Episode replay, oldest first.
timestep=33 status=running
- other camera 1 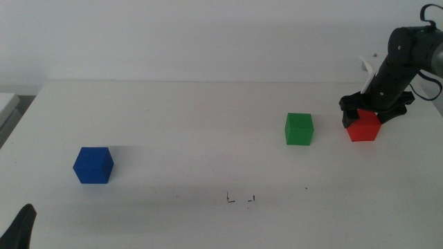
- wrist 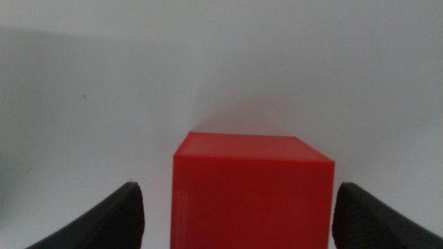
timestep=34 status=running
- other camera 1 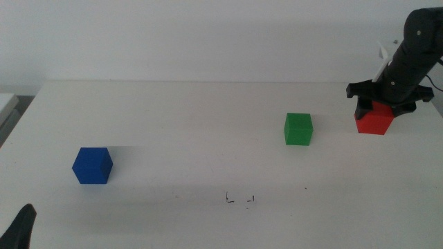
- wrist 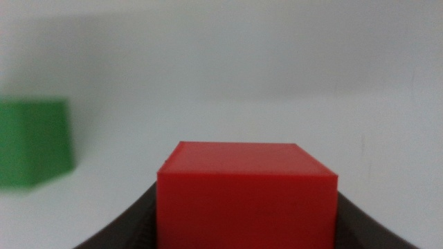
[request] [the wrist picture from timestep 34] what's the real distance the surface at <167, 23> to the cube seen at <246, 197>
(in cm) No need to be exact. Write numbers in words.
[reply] fifteen centimetres
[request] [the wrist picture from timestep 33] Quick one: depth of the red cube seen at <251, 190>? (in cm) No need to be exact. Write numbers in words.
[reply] nine centimetres
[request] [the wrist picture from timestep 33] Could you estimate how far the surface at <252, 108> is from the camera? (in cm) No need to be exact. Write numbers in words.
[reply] fourteen centimetres
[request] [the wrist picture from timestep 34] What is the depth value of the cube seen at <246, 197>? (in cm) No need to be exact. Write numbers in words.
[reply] eight centimetres
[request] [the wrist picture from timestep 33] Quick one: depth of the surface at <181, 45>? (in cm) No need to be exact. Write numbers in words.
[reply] fourteen centimetres
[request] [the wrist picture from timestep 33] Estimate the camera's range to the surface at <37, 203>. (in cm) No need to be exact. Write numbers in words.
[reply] fifteen centimetres
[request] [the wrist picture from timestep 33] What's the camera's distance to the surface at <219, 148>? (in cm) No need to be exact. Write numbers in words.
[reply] eleven centimetres
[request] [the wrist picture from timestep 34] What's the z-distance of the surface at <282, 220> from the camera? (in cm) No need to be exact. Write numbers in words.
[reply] nine centimetres
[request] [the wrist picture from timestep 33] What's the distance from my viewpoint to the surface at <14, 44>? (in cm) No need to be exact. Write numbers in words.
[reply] fourteen centimetres
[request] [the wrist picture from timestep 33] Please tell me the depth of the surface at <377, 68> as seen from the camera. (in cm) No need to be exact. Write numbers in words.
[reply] fourteen centimetres
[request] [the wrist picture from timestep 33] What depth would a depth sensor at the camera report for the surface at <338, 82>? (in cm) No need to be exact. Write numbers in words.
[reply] fourteen centimetres
